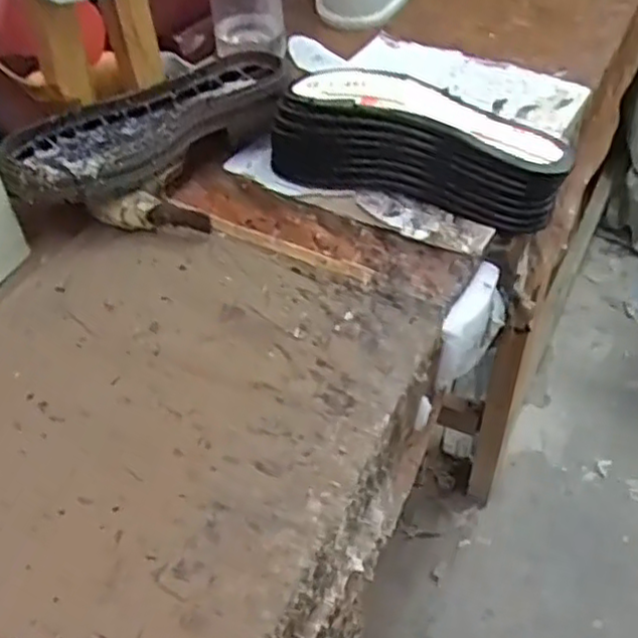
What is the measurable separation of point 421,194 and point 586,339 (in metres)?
0.96

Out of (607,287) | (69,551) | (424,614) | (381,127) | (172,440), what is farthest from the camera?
(607,287)

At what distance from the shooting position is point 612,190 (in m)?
1.52

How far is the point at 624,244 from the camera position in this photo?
153.2 centimetres

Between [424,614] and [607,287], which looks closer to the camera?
[424,614]

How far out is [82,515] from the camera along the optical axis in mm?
412

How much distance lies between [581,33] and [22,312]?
655 mm

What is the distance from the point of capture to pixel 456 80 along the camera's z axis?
75.1 cm

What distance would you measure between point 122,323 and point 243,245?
11.3cm

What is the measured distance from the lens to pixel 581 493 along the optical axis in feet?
3.84

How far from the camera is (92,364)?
19.19 inches

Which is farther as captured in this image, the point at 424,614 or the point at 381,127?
the point at 424,614

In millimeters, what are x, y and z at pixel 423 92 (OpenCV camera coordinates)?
(84, -182, 583)

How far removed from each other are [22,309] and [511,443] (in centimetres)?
90.9

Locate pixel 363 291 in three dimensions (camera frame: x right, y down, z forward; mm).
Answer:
(33, -20, 529)

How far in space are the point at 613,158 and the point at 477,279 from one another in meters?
1.10

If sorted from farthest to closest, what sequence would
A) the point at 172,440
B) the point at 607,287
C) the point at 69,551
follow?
1. the point at 607,287
2. the point at 172,440
3. the point at 69,551

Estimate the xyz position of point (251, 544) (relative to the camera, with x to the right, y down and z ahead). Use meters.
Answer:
(-0.037, 0.123, 0.394)

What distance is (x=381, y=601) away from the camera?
3.444 feet

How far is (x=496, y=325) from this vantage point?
22.85 inches

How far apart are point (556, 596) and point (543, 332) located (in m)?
0.50

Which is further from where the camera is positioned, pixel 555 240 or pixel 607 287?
pixel 607 287

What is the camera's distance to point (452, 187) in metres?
0.56
